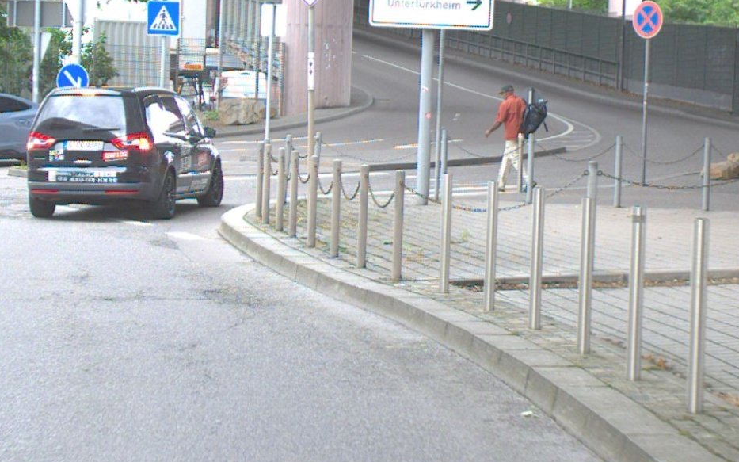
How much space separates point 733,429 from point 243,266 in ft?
46.1

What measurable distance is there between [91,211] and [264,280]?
11579mm

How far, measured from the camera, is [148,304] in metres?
21.6

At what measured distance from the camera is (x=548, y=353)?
634 inches

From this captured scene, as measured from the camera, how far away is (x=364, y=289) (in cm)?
2206

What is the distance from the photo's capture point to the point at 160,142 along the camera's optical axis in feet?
113

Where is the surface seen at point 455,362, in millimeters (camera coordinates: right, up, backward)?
(534, -819, -17065)

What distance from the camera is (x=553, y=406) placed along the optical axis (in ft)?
48.2

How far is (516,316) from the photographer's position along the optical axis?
1876 cm

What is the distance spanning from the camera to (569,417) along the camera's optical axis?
1402 cm

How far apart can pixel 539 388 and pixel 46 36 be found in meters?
54.6

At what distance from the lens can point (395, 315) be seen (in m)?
20.7

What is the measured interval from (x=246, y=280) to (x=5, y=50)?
4505 centimetres

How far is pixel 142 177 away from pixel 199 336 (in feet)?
52.2

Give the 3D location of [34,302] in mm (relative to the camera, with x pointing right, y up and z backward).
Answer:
(-2659, -560, -21480)

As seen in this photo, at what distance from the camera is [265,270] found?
84.7 ft

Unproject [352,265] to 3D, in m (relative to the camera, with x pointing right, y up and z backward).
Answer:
(-0.16, -0.30, -23.94)

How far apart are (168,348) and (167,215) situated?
17222mm
